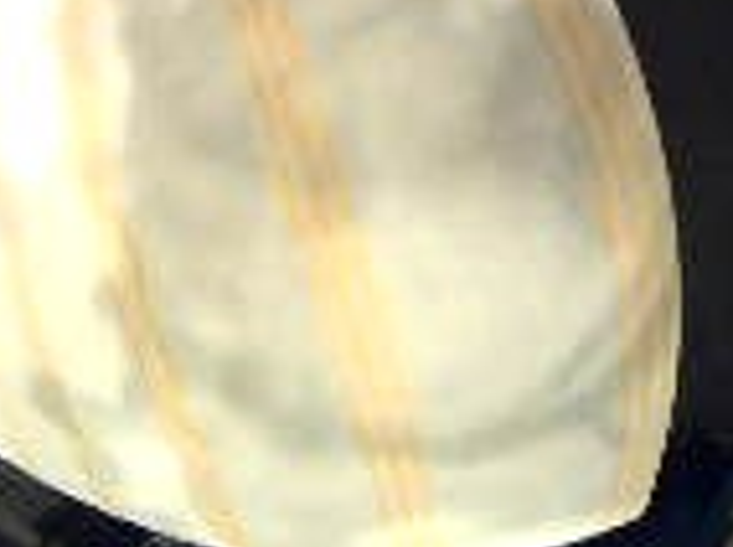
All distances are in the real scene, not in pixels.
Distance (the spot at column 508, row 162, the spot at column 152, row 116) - 0.091 metres
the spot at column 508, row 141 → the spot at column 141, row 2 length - 0.104 metres
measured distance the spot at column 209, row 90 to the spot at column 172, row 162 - 0.023 metres
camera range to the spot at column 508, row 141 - 0.082 metres
